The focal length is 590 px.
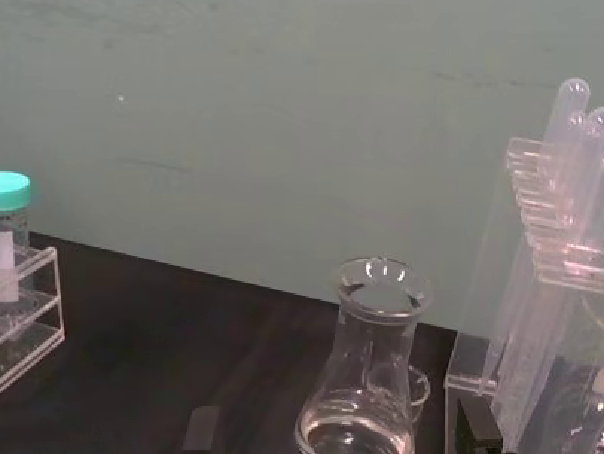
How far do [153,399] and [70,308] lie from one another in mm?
124

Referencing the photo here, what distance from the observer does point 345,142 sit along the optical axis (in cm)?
73.2

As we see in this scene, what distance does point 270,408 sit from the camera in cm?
38.7

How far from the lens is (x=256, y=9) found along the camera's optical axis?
2.263 feet

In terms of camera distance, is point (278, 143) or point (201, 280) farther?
point (278, 143)

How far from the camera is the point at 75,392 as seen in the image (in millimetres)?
382

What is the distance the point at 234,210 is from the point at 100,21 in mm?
300

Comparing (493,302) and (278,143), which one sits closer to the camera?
(493,302)

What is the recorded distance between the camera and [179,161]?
80.9cm

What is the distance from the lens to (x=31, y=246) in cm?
54.4

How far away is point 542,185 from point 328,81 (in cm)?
44.4

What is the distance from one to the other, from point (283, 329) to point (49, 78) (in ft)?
1.810

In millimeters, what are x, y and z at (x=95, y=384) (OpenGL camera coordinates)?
(-136, -104, -390)

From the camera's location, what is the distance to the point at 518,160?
33.9 cm

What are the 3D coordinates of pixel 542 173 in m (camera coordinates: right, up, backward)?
(0.129, 0.029, -0.310)

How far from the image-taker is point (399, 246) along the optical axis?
777mm

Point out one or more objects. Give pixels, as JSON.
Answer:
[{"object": "clear acrylic pipette stand", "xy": [557, 307]}, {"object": "glass conical flask", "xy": [345, 432]}]

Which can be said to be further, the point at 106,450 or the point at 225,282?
the point at 225,282
